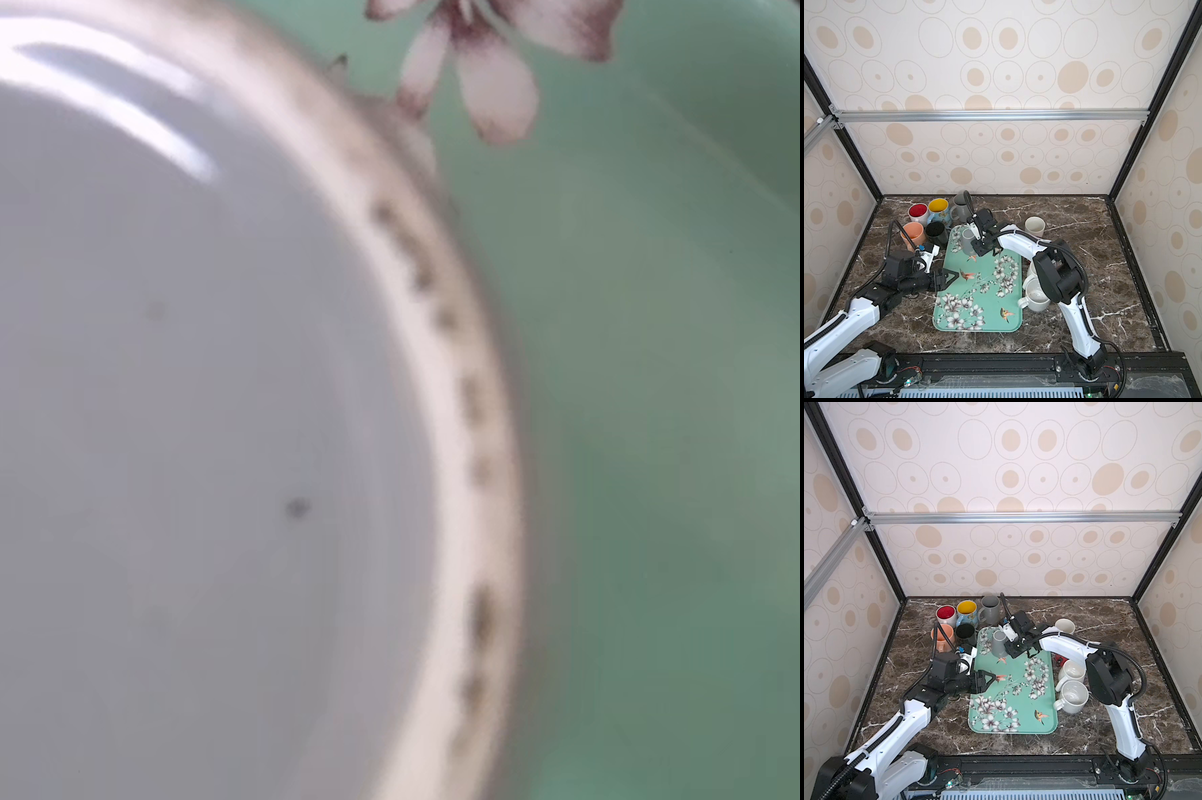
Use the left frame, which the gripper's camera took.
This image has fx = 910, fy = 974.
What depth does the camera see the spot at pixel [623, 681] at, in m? ~0.138 meters
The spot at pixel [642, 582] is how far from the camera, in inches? ~5.6 inches
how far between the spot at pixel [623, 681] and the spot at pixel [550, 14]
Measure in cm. ~9.8 centimeters
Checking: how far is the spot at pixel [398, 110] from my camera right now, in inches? ~6.0 inches
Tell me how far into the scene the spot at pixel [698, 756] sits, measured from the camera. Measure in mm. ~137 millimeters
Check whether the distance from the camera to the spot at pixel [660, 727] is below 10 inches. Yes
